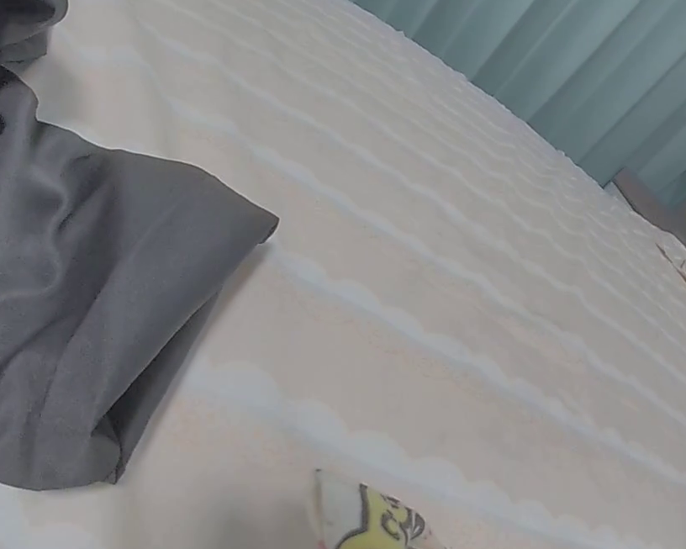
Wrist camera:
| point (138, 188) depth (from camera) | 15.3 cm |
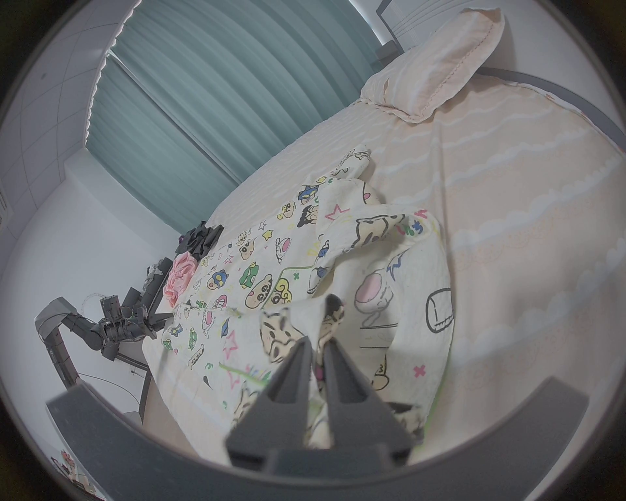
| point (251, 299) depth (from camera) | 21.9 cm |
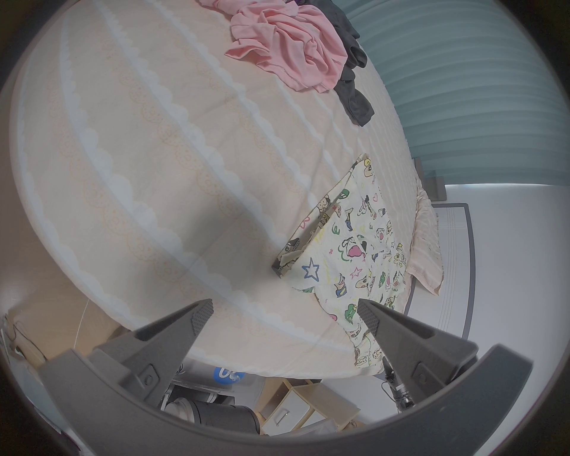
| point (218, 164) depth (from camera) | 13.1 cm |
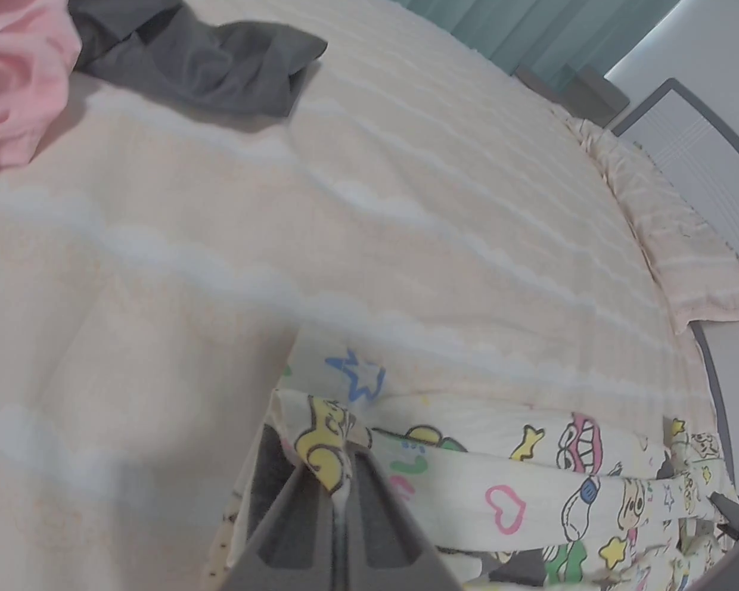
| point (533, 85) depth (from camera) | 108.9 cm |
